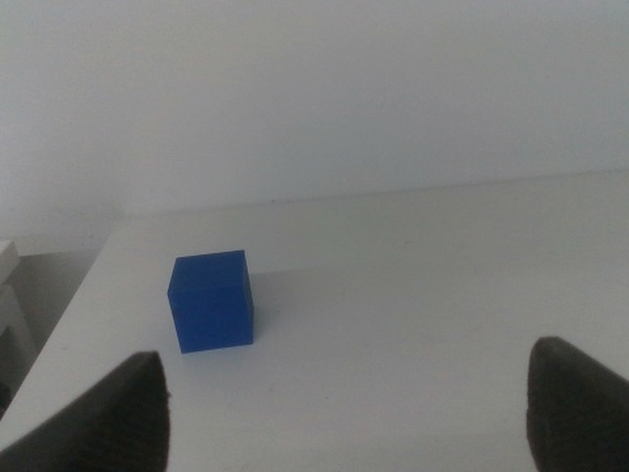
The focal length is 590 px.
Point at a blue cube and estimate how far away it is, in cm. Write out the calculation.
Pixel: (210, 299)
Edges: (204, 255), (216, 347)
Apparent size = √((216 − 204)² + (347 − 255)²) = 93 px
True size ≈ 6.7 cm
Distance from the camera = focal length × true size / apparent size = 590 × 6.7 / 93 = 42.5 cm
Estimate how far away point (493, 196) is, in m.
0.620
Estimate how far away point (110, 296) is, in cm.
50.1
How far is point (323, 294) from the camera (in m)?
0.477
